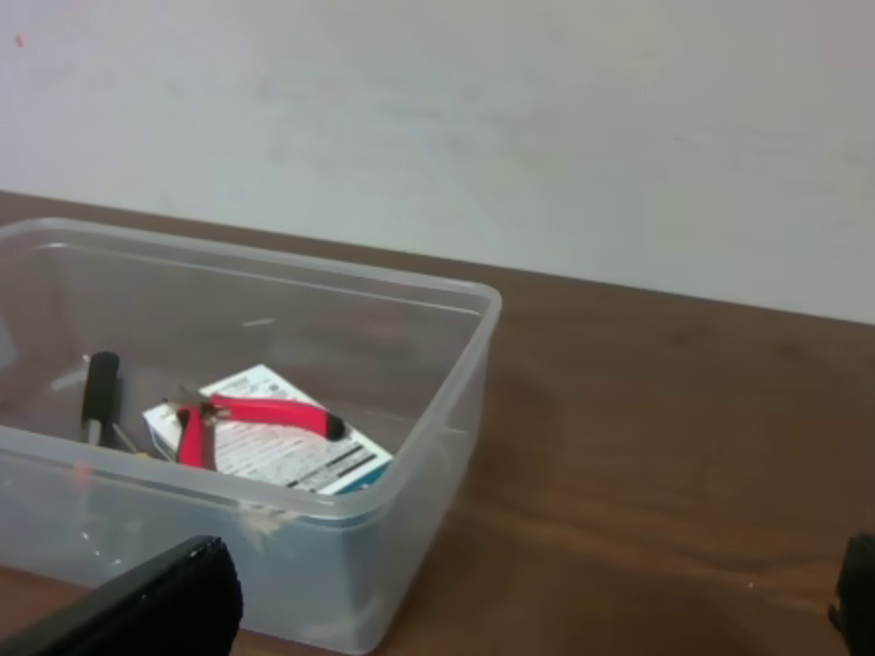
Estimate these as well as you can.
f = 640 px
**Which way is the container at pixel (42, 293), left or right of the gripper jaws?**
It's left for the container at pixel (42, 293).

**Estimate how much forward motion is left before the fingertips draw level with the container at pixel (42, 293).**
307 millimeters from the fingertips.

